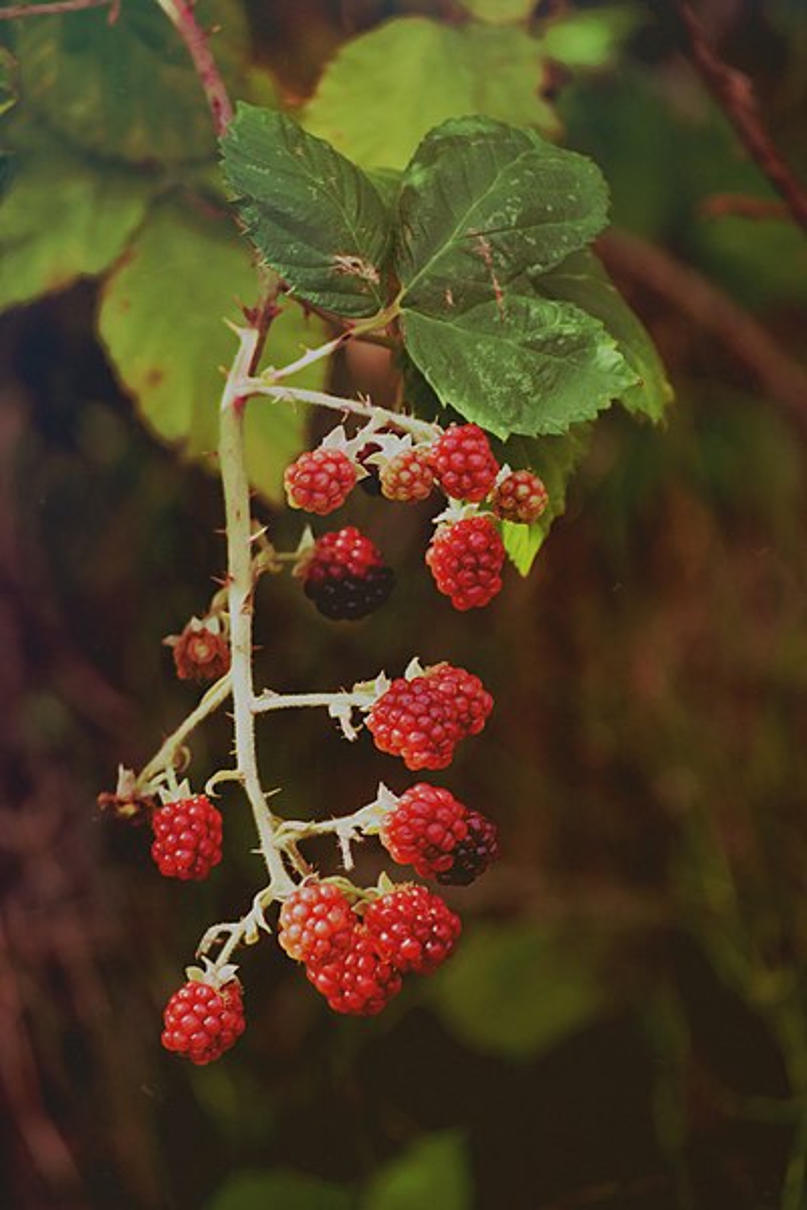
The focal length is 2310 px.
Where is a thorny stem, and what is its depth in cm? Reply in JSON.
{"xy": [243, 599], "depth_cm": 42.2}
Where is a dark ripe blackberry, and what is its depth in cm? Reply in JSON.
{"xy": [352, 593], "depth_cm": 43.3}
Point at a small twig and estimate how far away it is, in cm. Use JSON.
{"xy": [343, 406], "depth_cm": 41.2}
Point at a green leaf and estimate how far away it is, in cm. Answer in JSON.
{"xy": [196, 339], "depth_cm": 43.5}
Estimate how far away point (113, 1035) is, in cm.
43.3
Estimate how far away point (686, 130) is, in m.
0.445
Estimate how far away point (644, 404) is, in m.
0.436
